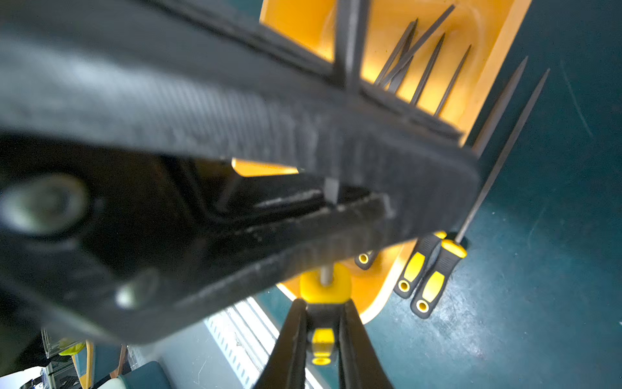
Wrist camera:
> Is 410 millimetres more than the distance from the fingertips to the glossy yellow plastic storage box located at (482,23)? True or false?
True
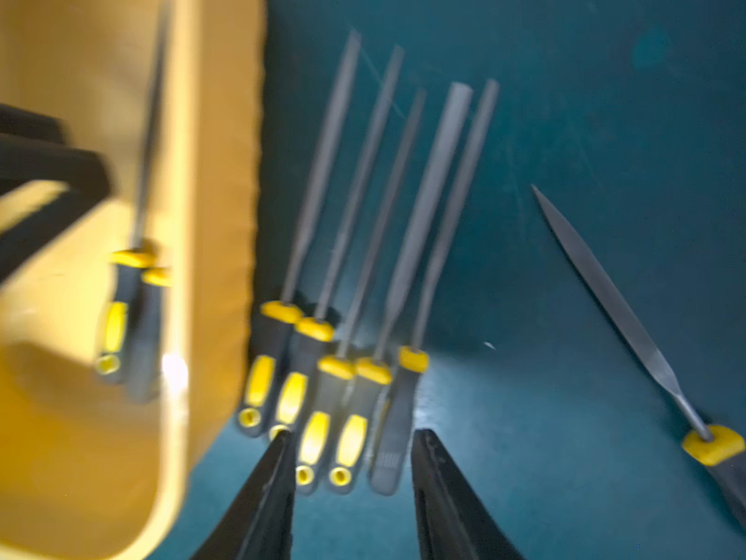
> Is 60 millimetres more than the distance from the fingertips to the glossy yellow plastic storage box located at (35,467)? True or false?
False
